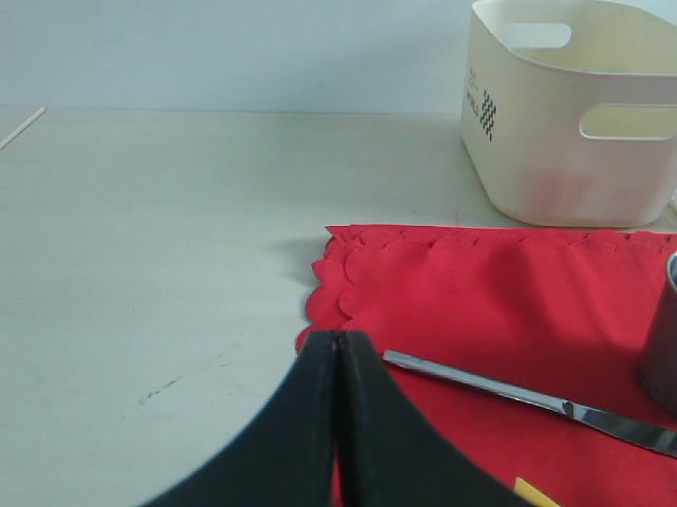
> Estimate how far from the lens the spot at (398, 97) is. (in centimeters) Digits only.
66.7
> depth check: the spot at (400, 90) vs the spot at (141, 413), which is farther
spot at (400, 90)
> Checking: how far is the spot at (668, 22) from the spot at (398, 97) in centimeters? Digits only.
29.1
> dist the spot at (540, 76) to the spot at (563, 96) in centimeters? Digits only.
2.3
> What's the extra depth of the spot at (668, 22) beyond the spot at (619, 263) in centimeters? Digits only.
7.8
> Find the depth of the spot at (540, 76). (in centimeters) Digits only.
38.9
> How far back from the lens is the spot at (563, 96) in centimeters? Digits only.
38.4
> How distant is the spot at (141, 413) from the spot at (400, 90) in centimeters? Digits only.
49.3
